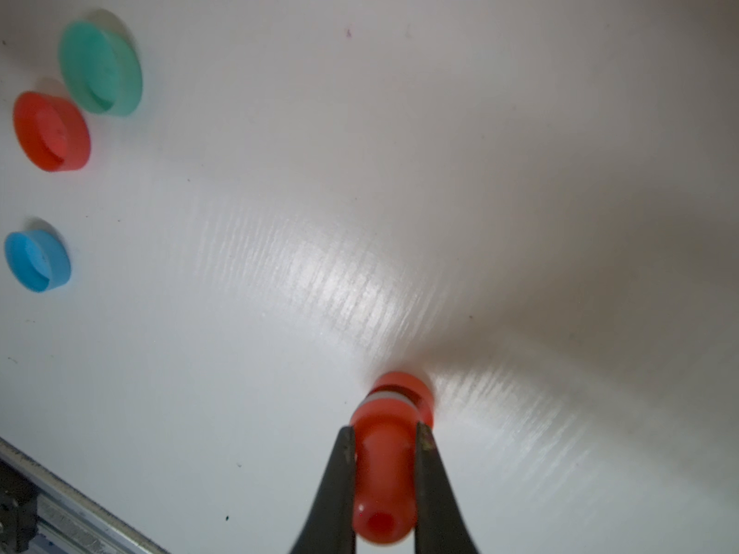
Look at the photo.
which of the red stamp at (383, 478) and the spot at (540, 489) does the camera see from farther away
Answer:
The spot at (540, 489).
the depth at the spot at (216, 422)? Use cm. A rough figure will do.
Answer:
Around 15 centimeters.
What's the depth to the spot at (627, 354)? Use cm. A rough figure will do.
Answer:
Around 9 centimeters.
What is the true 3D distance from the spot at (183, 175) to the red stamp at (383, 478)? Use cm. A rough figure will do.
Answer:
Around 11 centimeters.
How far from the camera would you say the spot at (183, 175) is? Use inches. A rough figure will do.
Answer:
Around 5 inches.
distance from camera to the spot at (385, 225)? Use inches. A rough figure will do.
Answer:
Around 4 inches.
